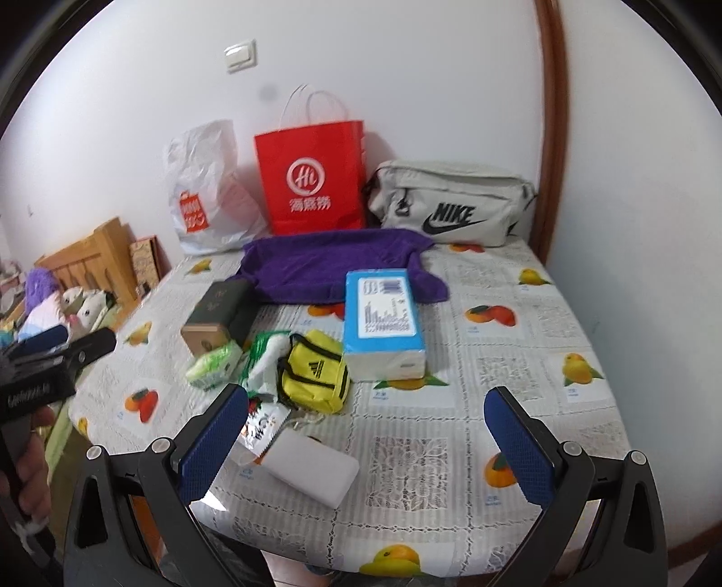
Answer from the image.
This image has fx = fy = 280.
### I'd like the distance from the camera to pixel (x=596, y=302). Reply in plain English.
In camera coordinates, pixel (x=596, y=302) has a depth of 463 millimetres.

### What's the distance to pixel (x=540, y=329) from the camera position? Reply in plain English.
From where the picture was taken, pixel (x=540, y=329) is about 374 millimetres away.

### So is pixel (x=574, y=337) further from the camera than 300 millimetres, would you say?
Yep.

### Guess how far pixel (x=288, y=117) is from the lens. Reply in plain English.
Pixel (x=288, y=117) is at a depth of 569 millimetres.

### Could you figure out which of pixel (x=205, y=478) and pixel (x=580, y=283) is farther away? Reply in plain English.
In this photo, of pixel (x=205, y=478) and pixel (x=580, y=283), the more distant one is pixel (x=580, y=283).

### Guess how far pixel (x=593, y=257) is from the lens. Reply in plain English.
The distance from the camera to pixel (x=593, y=257) is 467 millimetres.

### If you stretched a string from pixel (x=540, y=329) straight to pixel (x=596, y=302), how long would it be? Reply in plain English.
The segment joining pixel (x=540, y=329) and pixel (x=596, y=302) has a length of 258 millimetres.

